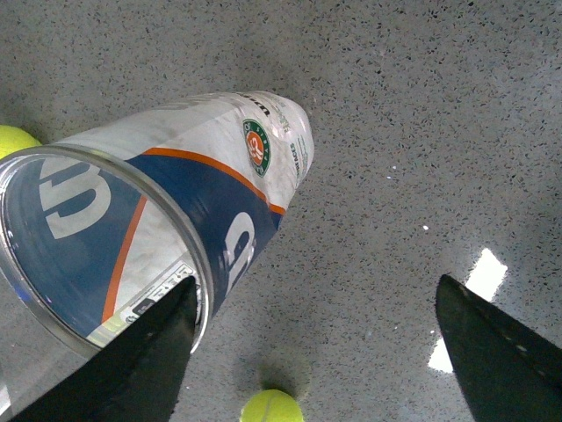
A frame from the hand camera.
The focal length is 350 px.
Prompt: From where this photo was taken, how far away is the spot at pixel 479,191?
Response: ~26.8 cm

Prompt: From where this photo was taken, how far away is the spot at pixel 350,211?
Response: ~29.6 cm

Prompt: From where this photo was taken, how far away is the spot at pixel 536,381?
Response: ~6.6 cm

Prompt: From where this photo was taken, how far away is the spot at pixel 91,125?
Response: ~32.4 cm

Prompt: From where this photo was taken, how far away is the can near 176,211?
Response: ~9.4 cm

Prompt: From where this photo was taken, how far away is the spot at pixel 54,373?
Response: ~48.4 cm

